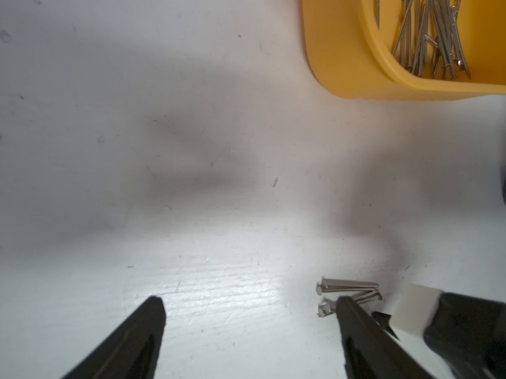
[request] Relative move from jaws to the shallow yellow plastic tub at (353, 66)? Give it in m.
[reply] right: 0.06, up: 0.09 and forward: 0.09
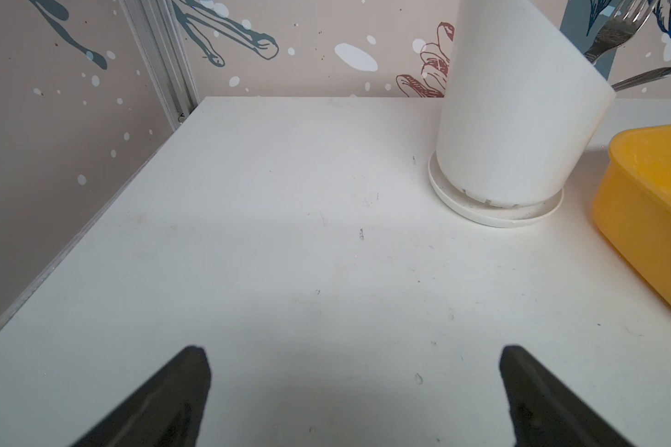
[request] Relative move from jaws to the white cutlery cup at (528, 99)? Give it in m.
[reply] right: 0.10, up: 0.05 and forward: 0.13
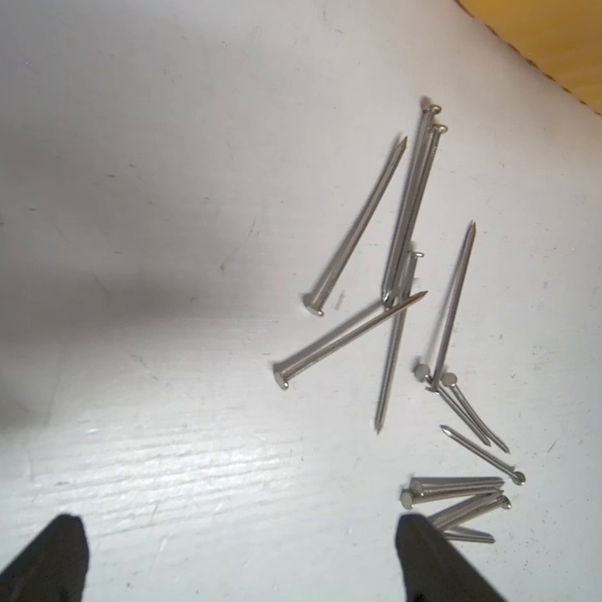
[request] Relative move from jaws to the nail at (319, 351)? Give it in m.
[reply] right: 0.03, up: 0.00 and forward: 0.07
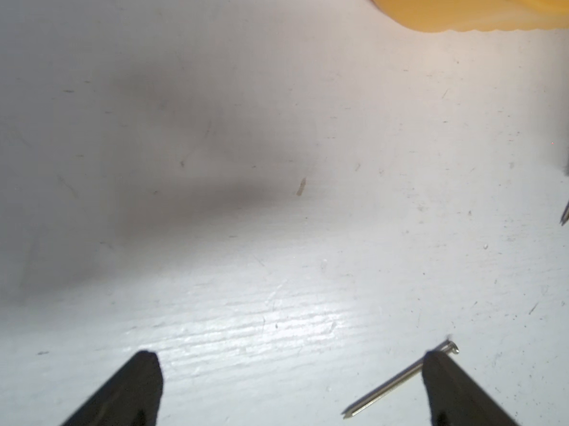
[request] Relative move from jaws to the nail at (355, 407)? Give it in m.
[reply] right: 0.03, down: 0.09 and forward: 0.04
